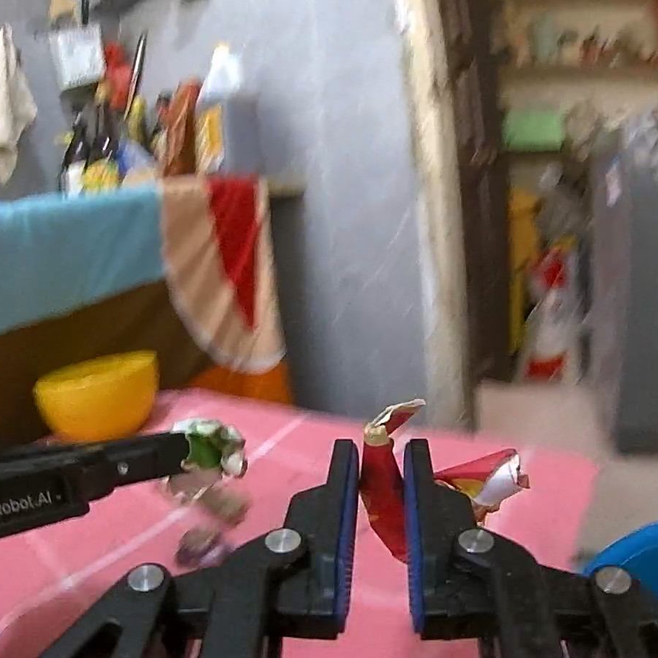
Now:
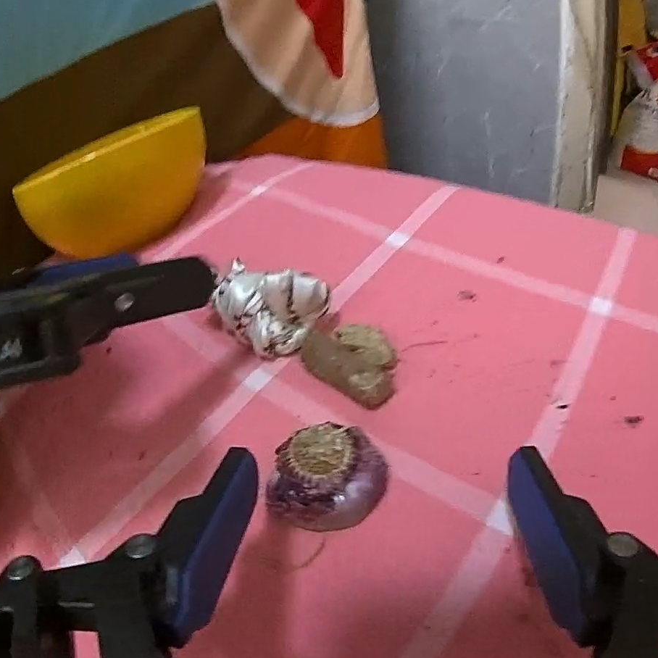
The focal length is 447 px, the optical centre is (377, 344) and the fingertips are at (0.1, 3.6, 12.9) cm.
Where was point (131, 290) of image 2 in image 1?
[126, 459]
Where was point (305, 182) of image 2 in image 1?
[221, 413]
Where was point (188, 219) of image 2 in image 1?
[143, 430]
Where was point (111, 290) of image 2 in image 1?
[110, 459]
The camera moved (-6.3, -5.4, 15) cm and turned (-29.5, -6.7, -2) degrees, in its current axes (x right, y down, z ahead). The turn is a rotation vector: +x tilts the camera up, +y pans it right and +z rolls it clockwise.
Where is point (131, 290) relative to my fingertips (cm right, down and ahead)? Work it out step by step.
In image 1: (126, 459)
Lens distortion: too large to triangulate
Depth: about 11.8 cm
Right of the camera: about -7.4 cm
Down from the camera: about -1.6 cm
Offset = (right, down, depth) - fingertips = (-7.4, -1.6, 11.8) - (0.1, 3.6, 12.9) = (-7.5, -5.2, -1.1) cm
If I closed now, would that point be between the fingertips? no
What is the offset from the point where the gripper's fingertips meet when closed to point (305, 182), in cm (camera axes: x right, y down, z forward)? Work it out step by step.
In image 1: (221, 413)
Lens distortion: too large to triangulate
Depth: about 26.9 cm
Right of the camera: about -4.6 cm
Down from the camera: about -10.3 cm
Offset = (right, down, depth) - fingertips = (-4.6, -10.3, 26.9) - (0.1, 3.6, 12.9) = (-4.7, -13.9, 14.0) cm
If I closed now, would that point be between the fingertips? no
